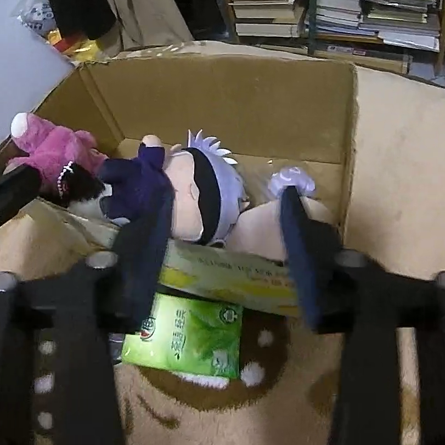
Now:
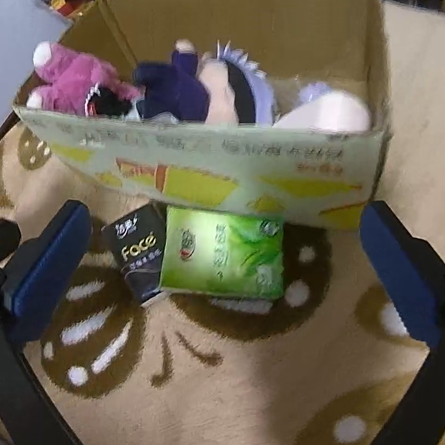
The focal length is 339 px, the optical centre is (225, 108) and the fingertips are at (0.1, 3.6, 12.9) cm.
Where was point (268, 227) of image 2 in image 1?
[227, 314]
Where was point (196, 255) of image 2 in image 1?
[155, 337]
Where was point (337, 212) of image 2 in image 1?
[294, 308]
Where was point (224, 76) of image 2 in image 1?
[190, 171]
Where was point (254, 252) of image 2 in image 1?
[212, 337]
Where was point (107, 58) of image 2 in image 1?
[85, 128]
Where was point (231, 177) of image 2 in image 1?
[190, 273]
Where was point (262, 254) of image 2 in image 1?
[219, 339]
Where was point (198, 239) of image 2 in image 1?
[158, 322]
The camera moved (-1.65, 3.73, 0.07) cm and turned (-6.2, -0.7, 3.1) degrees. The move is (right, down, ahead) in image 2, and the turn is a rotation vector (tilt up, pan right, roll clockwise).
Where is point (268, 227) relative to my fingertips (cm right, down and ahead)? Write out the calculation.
In image 1: (227, 314)
Lens distortion: too large to triangulate
Estimated depth ≈ 20.5 cm
Right of the camera ≈ 2.7 cm
Down from the camera ≈ 7.5 cm
From the fingertips = (right, down, depth) - fingertips = (2.7, 7.5, 20.5) - (0.1, 3.6, 12.9) = (2.6, 3.9, 7.6) cm
Between the fingers? no
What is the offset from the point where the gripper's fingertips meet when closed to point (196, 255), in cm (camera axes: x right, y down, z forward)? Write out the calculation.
In image 1: (155, 337)
Lens distortion: too large to triangulate
Estimated depth ≈ 18.6 cm
Right of the camera ≈ -1.7 cm
Down from the camera ≈ 8.6 cm
From the fingertips = (right, down, depth) - fingertips = (-1.7, 8.6, 18.6) - (0.1, 3.6, 12.9) = (-1.8, 5.0, 5.7) cm
Between the fingers? no
